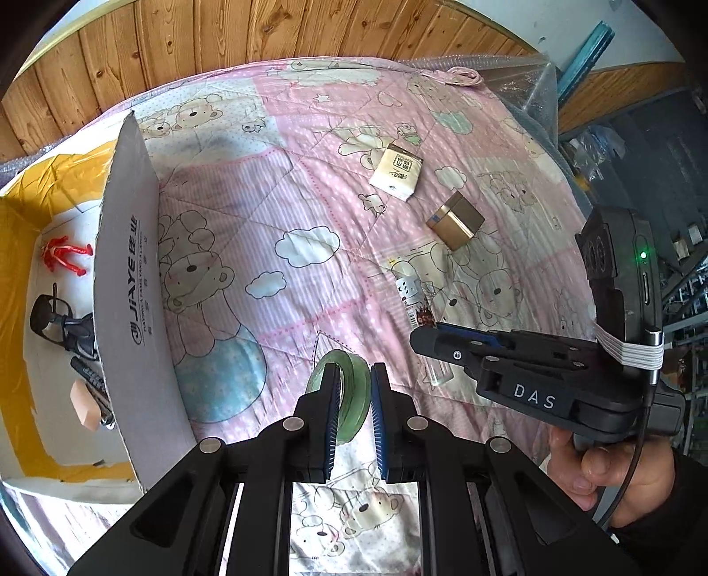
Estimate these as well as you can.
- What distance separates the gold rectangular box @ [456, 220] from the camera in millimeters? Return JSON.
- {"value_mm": 294}
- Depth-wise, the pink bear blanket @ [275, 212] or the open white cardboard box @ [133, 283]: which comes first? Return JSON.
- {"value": "open white cardboard box"}
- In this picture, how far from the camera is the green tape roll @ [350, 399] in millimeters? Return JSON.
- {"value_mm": 130}
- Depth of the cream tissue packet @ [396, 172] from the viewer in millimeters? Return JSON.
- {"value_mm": 311}
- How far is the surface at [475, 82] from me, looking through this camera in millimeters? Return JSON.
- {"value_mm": 452}
